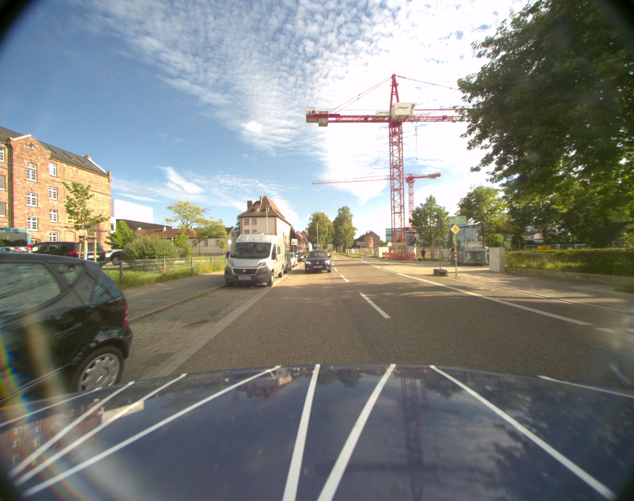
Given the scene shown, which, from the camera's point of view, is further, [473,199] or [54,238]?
[54,238]

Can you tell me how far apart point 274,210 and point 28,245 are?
2232 inches

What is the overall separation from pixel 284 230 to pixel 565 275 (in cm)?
6858

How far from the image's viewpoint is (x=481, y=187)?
72.4 feet

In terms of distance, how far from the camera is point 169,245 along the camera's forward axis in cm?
1388

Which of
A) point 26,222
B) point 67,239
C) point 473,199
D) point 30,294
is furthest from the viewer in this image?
point 67,239

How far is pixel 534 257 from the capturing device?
1146cm

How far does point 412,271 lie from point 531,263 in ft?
19.7

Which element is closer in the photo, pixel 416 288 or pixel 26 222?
pixel 416 288

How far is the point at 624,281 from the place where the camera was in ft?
26.2

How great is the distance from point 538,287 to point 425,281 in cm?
414

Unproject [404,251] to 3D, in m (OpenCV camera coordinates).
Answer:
(15.94, -0.25, 41.07)

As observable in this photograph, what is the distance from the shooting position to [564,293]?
760 cm

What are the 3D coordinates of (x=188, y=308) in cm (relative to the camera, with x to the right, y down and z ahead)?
(-390, 167, 671)

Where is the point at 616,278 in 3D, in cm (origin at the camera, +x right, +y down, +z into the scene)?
(1113, 93, 831)

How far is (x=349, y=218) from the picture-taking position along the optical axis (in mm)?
70069

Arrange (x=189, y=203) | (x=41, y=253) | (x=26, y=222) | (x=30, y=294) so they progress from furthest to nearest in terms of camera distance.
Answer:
(x=26, y=222) → (x=189, y=203) → (x=41, y=253) → (x=30, y=294)

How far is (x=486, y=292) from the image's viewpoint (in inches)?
321

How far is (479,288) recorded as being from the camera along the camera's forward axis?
8859 mm

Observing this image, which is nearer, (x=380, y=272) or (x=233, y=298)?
(x=233, y=298)

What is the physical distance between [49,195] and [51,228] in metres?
5.37

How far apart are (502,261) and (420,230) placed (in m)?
19.9

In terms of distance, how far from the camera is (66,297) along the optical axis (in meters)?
2.09
